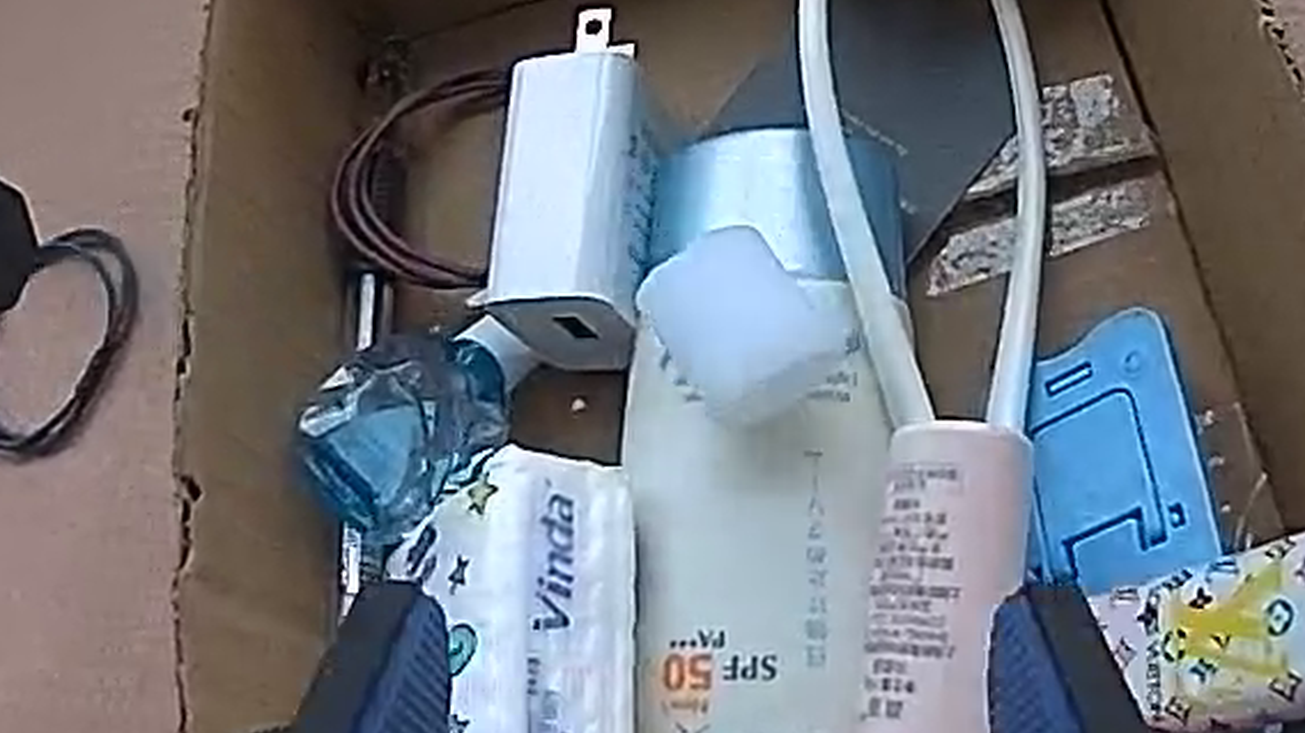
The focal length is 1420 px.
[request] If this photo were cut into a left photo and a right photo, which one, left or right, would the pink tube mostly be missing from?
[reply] Left
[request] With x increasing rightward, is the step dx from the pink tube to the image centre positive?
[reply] No
